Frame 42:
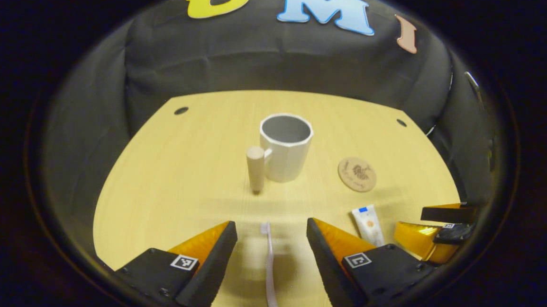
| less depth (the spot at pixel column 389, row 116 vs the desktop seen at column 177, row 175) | desktop seen at column 177, row 175 |
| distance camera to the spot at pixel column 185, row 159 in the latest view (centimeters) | 31.8 |
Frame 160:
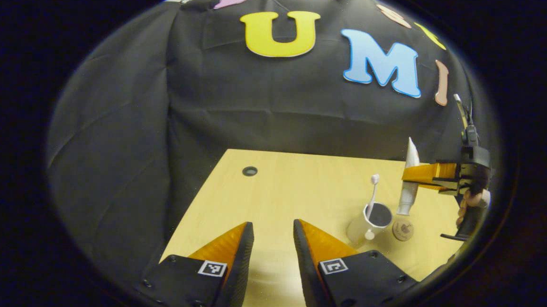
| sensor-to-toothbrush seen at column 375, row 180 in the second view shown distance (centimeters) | 25.2 |
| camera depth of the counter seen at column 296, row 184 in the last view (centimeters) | 51.1 |
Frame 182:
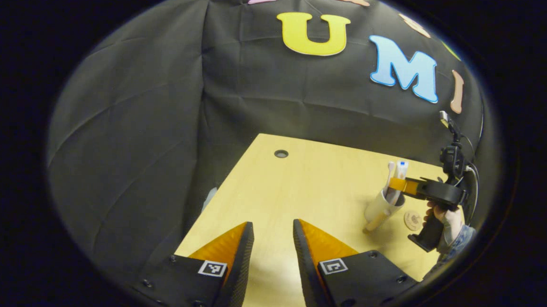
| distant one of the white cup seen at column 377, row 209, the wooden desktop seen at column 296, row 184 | wooden desktop |
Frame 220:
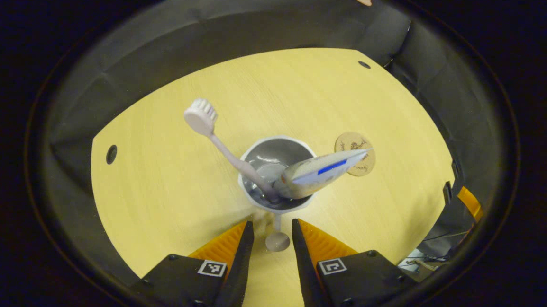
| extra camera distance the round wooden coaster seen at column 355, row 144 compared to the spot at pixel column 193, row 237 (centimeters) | 9.4 |
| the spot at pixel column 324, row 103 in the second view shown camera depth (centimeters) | 58.5 |
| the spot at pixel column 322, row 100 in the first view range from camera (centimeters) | 56.4 |
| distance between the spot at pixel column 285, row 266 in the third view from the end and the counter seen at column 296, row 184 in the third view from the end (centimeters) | 31.2 |
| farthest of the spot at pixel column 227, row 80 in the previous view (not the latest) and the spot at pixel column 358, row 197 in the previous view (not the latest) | spot at pixel column 227, row 80 in the previous view (not the latest) |
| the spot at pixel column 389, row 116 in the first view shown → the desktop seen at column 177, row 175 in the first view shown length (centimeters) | 82.4 |
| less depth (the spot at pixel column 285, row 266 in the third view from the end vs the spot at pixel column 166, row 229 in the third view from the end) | spot at pixel column 285, row 266 in the third view from the end |
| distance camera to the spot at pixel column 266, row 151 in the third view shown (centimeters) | 67.0 |
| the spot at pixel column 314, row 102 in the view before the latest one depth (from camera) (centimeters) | 65.7 |
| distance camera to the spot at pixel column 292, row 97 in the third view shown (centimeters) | 67.5 |
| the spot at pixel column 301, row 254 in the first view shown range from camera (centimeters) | 18.6 |
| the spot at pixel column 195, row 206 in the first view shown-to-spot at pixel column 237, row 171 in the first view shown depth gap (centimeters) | 6.4 |
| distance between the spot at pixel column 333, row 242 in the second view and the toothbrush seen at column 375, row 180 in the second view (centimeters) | 22.9 |
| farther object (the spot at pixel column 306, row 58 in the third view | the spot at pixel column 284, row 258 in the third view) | spot at pixel column 306, row 58 in the third view |
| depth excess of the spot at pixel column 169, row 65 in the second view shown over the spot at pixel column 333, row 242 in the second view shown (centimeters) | 47.1 |
